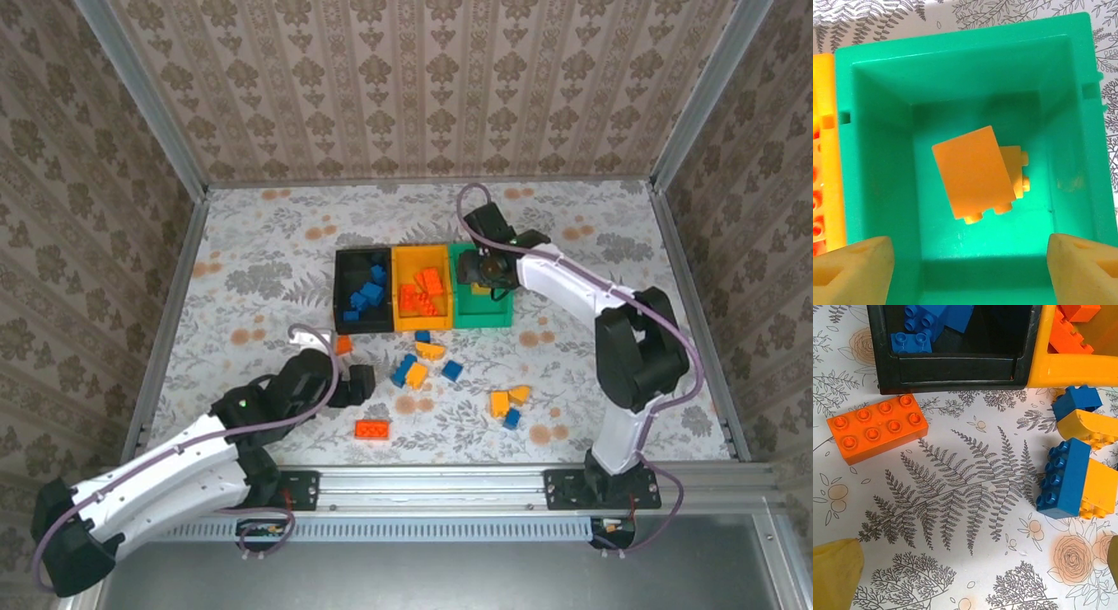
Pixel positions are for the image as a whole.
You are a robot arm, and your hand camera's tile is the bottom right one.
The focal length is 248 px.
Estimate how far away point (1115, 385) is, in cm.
24.9
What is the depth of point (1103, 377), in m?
0.238
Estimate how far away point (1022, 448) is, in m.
0.229
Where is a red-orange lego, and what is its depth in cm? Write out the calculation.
Location: (877, 427)
Edges: (836, 443), (920, 410)
Size in pixels = √((920 - 836)² + (443 - 410)²) = 90 px
Physical size ≈ 6.3 cm
Distance = focal length · physical size / size in pixels = 248 · 6.3 / 90 = 17.4 cm
